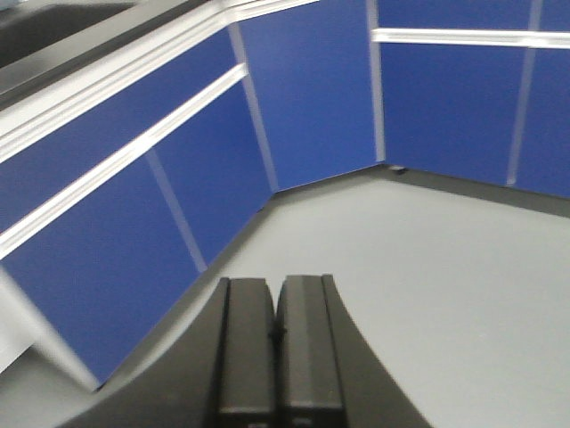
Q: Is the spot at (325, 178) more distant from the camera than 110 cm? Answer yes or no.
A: Yes.
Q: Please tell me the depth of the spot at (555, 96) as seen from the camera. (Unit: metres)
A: It's about 1.100 m away.
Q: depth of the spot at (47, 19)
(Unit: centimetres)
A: Around 123.7 cm.
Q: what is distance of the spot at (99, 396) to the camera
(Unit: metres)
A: 1.102 m from the camera.
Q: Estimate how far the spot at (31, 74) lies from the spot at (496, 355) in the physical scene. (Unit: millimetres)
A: The distance is about 1105 mm.
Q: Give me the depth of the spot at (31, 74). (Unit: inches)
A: 30.3 in from the camera.
